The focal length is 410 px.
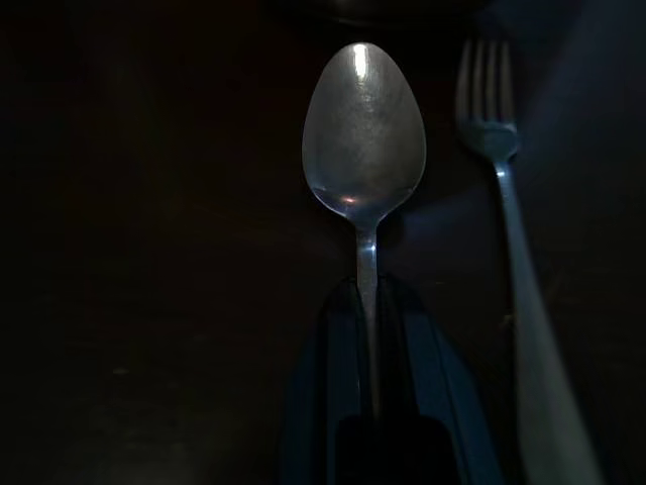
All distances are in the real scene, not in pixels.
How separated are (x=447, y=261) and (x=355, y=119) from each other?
49 mm

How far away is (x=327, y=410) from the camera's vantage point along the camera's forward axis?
6.9cm

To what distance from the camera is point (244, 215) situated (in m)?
0.125

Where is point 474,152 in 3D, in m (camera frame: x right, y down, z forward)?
(0.049, -0.028, 0.134)

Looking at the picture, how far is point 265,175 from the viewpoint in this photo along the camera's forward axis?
133mm

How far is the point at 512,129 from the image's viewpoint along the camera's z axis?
5.43 inches

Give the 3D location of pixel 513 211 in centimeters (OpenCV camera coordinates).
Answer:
(5.6, -0.8, 12.2)

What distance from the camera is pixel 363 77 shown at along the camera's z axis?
0.401 feet

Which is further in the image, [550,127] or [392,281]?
[550,127]

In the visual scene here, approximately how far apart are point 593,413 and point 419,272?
0.166ft

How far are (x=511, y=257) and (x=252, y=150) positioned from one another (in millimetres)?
87

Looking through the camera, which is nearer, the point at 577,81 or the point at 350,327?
the point at 350,327

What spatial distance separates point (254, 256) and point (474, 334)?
0.209ft

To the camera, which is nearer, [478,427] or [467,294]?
[478,427]

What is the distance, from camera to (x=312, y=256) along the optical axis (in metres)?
0.120

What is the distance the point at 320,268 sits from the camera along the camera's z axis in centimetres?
11.8

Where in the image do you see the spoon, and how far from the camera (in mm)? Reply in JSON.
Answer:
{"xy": [363, 152], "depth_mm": 116}

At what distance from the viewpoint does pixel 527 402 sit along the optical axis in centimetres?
9.3
